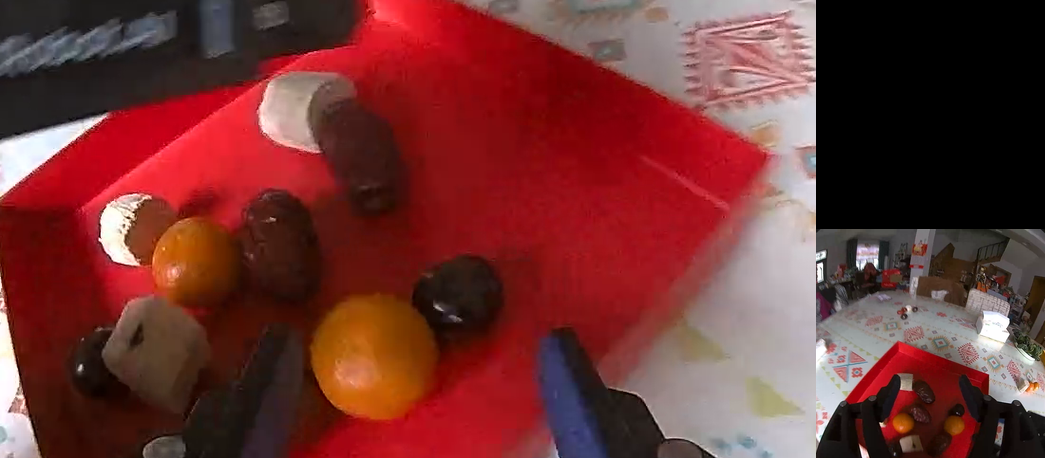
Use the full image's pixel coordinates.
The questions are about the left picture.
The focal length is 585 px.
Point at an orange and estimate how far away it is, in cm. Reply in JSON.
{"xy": [374, 356], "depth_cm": 14.5}
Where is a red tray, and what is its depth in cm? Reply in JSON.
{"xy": [616, 141], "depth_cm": 21.3}
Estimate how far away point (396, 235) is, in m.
0.208
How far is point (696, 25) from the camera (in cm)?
26.3
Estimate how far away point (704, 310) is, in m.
0.166
